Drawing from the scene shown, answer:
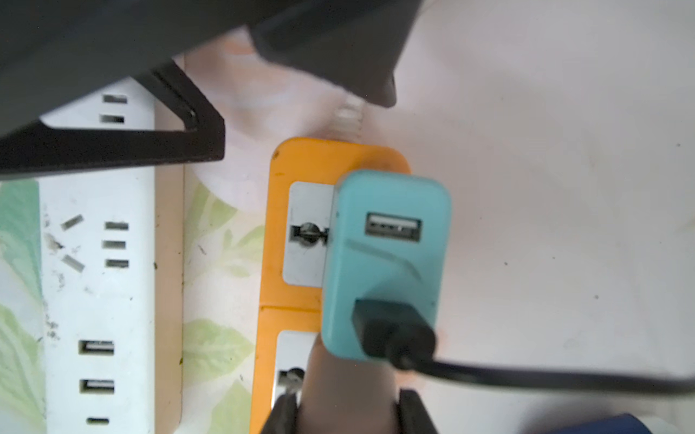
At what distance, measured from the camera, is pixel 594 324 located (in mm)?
170

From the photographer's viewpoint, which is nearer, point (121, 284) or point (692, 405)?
point (121, 284)

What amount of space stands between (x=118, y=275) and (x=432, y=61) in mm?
143

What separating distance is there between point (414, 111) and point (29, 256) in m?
0.175

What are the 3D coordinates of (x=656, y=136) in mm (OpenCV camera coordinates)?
(135, -33, 158)

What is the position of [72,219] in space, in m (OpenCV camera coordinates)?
(-0.096, 0.001, 0.127)

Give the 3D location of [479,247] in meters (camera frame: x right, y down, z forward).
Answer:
(0.059, 0.013, 0.163)

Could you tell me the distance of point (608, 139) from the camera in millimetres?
158

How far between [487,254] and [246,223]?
107 mm

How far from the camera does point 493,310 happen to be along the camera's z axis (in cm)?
16.8

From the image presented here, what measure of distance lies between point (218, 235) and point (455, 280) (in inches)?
4.19

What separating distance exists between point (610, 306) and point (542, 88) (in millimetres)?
98

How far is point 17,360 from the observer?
6.44 inches

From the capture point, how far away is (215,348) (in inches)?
6.53

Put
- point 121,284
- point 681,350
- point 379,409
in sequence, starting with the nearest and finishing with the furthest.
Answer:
point 379,409 → point 121,284 → point 681,350

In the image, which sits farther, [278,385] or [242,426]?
[242,426]

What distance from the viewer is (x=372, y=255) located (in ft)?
0.304

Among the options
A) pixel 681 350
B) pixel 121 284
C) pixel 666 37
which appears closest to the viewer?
pixel 121 284

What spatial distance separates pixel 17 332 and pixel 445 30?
22.2 centimetres

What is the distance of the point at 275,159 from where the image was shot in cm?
12.4

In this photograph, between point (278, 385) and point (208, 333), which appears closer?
point (278, 385)

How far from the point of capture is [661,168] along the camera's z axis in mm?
160

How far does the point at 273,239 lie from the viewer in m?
0.127
